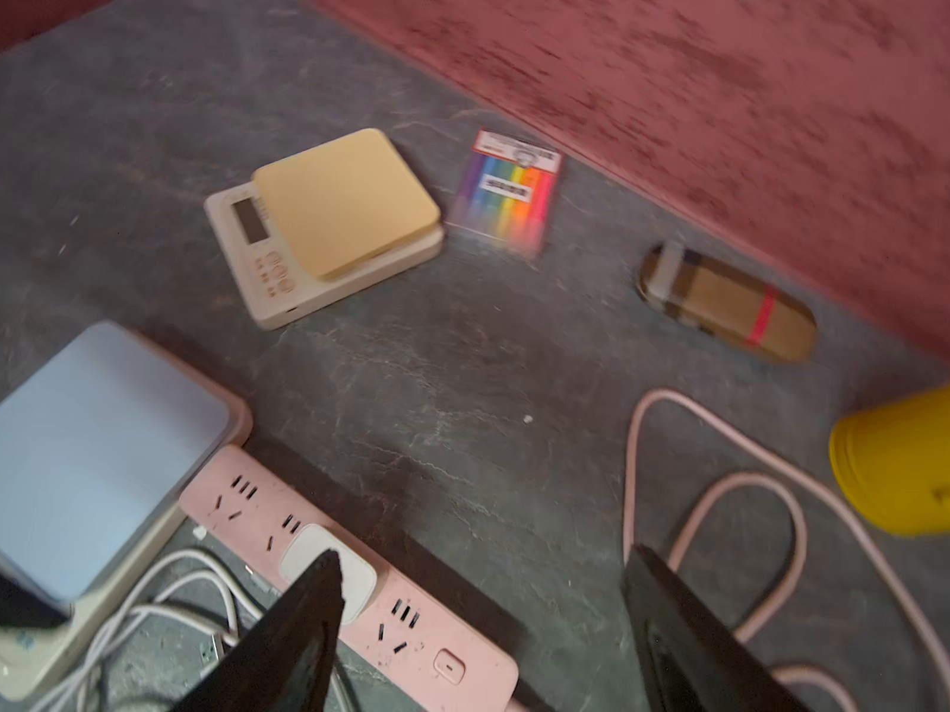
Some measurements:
Question: Need to align with the pink power strip: what's my horizontal and vertical correction?
Answer: 1.6 cm to the left / 16.8 cm down

Question: What lateral offset separates the white charger block located at column 354, row 577 from the gripper's fingertips?
Answer: 6.2 cm to the left

Question: Need the vertical delta between the gripper's pointing axis and the white charger block located at column 354, row 577 in end-effector coordinates.
Answer: 9.0 cm down

Question: How far ahead of the fingertips is the pink power strip, measured along the gripper's pointing direction?
Answer: 6.5 cm

Question: How far does the camera sit from the white charger block located at column 354, row 577?
Answer: 19.3 cm

